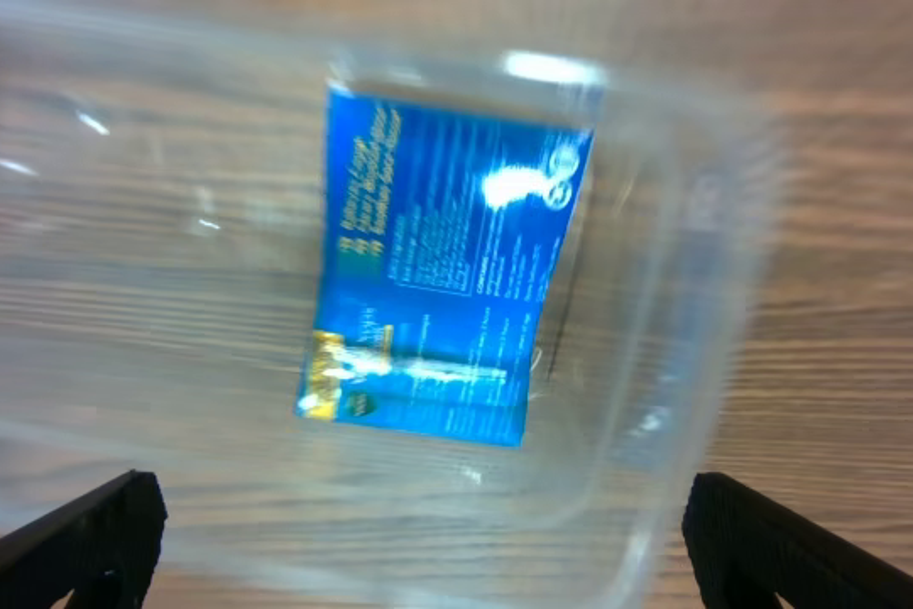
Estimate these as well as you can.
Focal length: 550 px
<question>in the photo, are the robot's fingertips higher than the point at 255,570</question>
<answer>yes</answer>
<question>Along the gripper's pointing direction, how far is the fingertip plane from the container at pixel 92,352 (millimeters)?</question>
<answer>139 millimeters</answer>
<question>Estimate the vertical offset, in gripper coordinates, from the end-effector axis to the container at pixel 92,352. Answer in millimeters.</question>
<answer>50 millimeters down</answer>
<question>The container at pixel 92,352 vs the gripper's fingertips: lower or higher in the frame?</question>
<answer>higher</answer>
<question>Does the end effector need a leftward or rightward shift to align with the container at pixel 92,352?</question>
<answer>left</answer>
